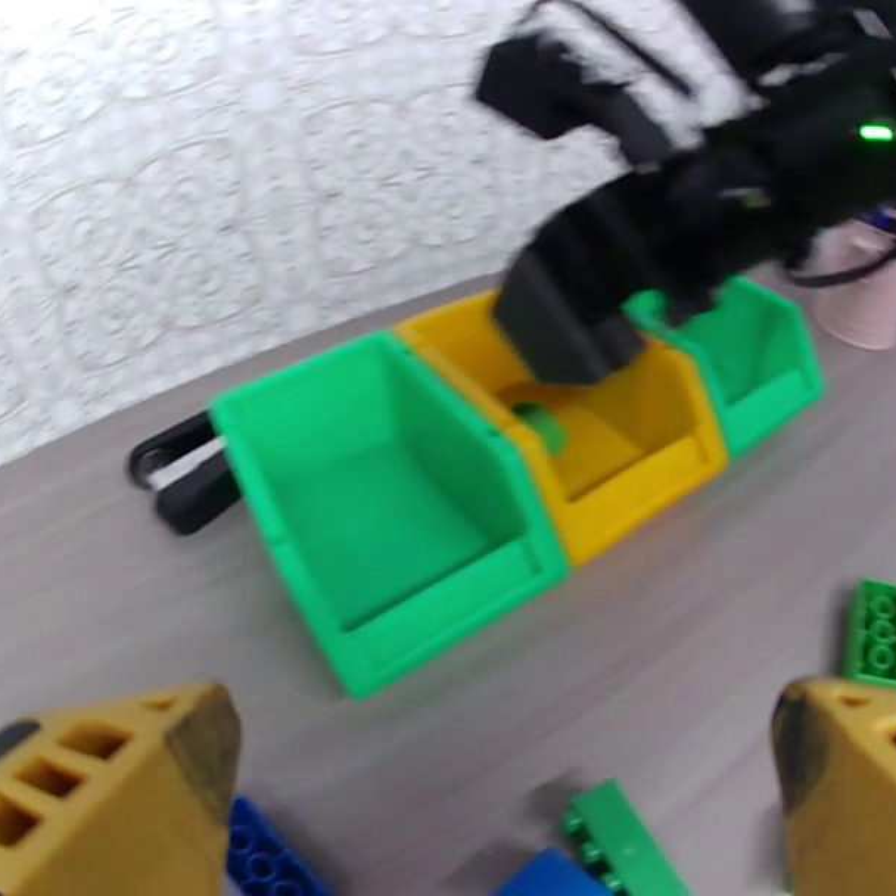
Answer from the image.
Query: Which side of the fingers is the blue brick at x=547, y=876 on, and how far over? No need to be exact.
Result: Right by 18 mm
Query: In this picture, how far from the camera is the blue brick at x=547, y=876?
[a] 358 mm
[b] 179 mm
[c] 90 mm
Result: b
Query: Could you tell me how far to the left or right the green brick at x=879, y=607 is from the fingers?
[a] left by 208 mm
[b] right by 208 mm
Result: b
Query: Would the hand remain short of the green brick at x=879, y=607 following a 300 mm forward move along its axis?
[a] No
[b] Yes
Result: a
